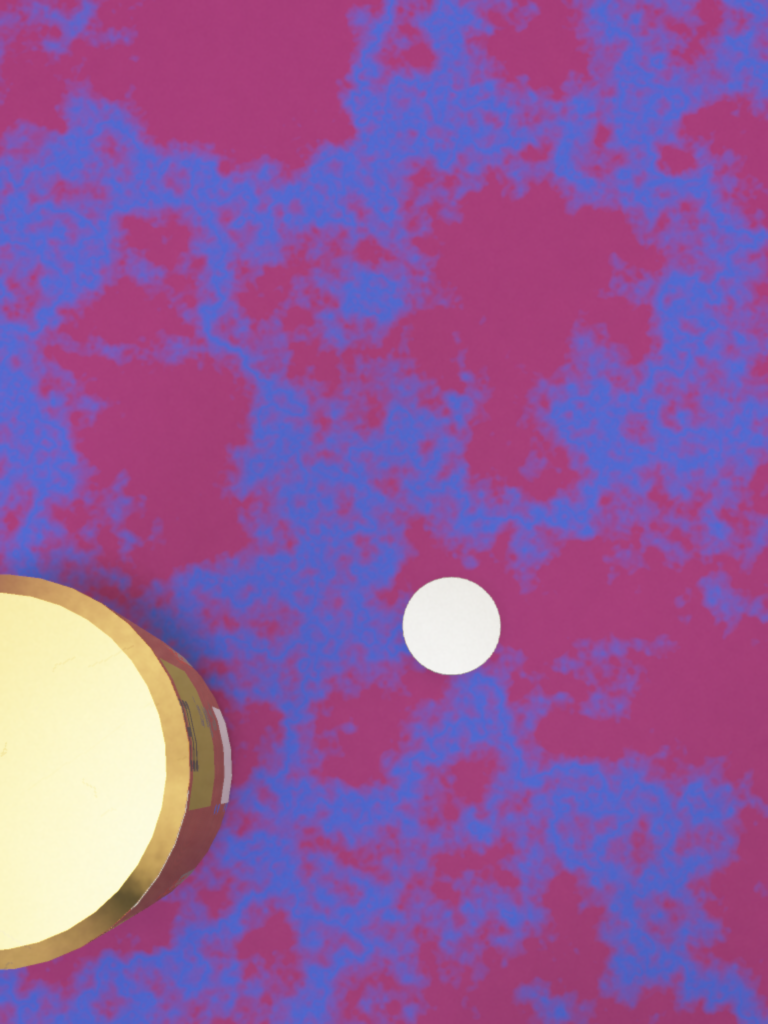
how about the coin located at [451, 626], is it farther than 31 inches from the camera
No
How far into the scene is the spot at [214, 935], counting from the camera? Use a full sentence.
The z-distance from the camera to the spot at [214, 935] is 17.1 inches.
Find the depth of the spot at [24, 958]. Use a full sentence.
The camera is separated from the spot at [24, 958] by 12.9 inches.
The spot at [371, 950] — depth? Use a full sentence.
In this image, the depth of the spot at [371, 950] is roughly 17.1 inches.
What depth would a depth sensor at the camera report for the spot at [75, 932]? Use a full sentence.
The spot at [75, 932] has a depth from the camera of 12.9 inches.
